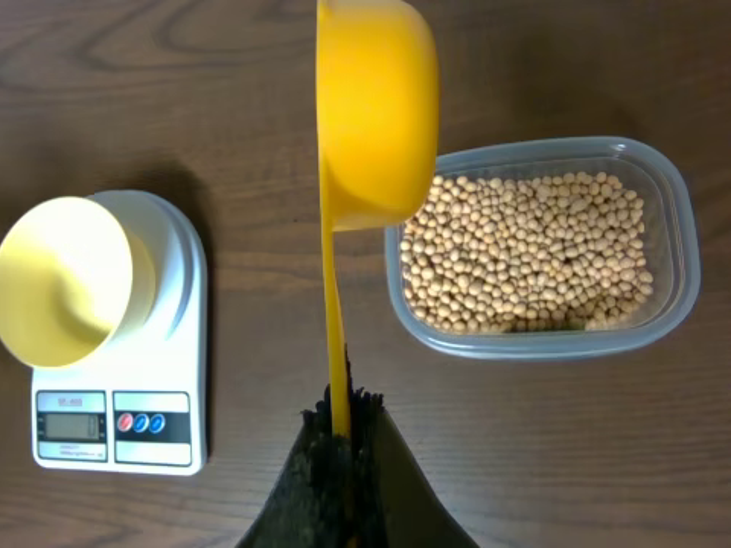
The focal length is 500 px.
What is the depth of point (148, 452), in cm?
37.3
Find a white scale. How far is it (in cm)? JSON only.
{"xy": [119, 405], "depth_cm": 38.0}
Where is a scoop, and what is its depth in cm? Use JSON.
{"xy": [376, 86], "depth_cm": 11.1}
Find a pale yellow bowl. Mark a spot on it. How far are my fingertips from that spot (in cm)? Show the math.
Where the fingertips would meet: at (332, 453), depth: about 9.5 cm
Pale yellow bowl: at (72, 276), depth: about 38.0 cm
Forward = object depth - fingertip depth = 38.0 - 9.5 = 28.5 cm
Right of the fingertips: about -20.2 cm
Down from the fingertips: about -3.1 cm
Total distance = sqrt(forward^2 + right^2 + down^2) = sqrt(28.5^2 + (-20.2)^2 + (-3.1)^2) = 35.1 cm
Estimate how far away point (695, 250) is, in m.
0.250
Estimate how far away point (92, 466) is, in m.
0.385
